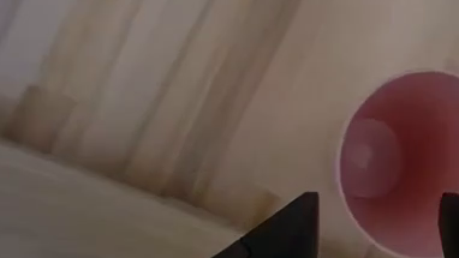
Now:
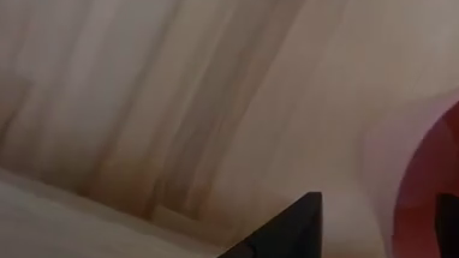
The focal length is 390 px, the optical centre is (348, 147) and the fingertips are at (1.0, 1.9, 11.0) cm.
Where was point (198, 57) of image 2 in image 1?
[203, 82]
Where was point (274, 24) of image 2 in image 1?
[260, 56]
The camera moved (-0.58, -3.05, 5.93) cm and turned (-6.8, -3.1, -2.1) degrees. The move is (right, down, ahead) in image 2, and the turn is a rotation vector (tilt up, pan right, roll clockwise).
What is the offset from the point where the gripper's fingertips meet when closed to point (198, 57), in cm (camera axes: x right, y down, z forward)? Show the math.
In image 1: (203, 82)
Lens distortion: small
Corrected for the turn = (203, 82) rotated by (6.8, 3.1, 2.1) degrees = (226, 30)
Parallax in x = 226 - 198 = 28 px
Pixels from centre = 226 - 348 = -122 px
Depth = (focal length × move right - pixels from centre × move ahead) / parallax = (390 × (-0.58) - (-122) × 5.93) / 28 = (-226.2 - (-723.46)) / 28 = 497.26 / 28 = 17.8 cm
Right of the camera = (x - centre x) × depth / focal length = (198 - 348) × 17.8 / 390 = -6.8 cm
Down from the camera = (y - centre y) × depth / focal length = (57 - 147) × 17.8 / 390 = -4.1 cm
Offset = (right, down, depth) - fingertips = (-6.8, -4.1, 17.8) - (1.0, 1.9, 11.0) = (-7.8, -6.0, 6.8) cm
Between the fingers? no
